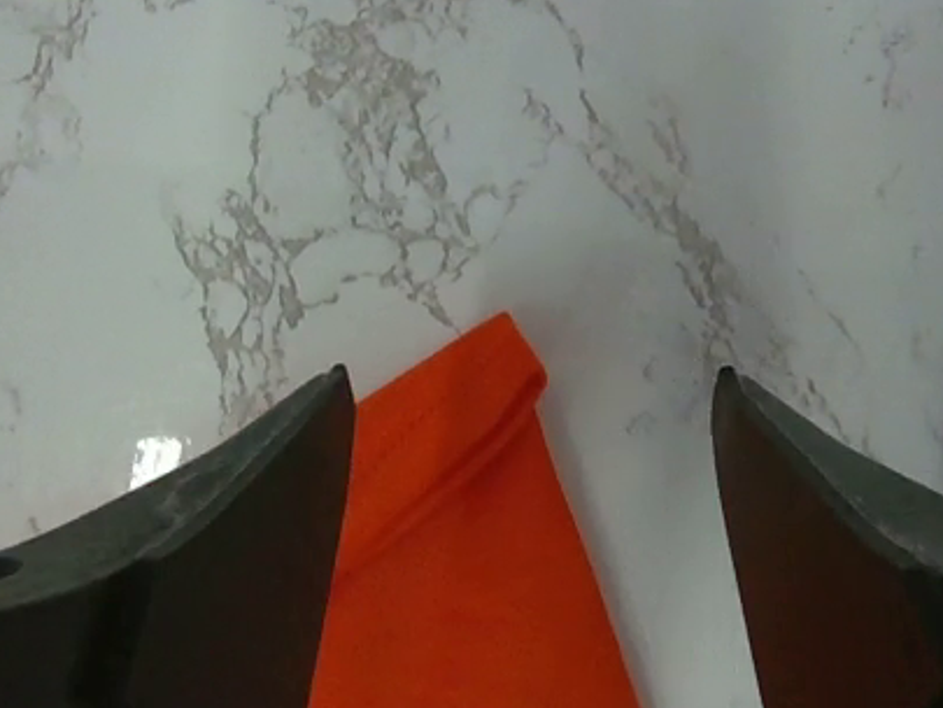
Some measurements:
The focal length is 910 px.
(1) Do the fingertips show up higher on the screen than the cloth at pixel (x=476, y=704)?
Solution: Yes.
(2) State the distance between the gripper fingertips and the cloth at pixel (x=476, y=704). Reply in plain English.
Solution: I estimate 8.4 cm.
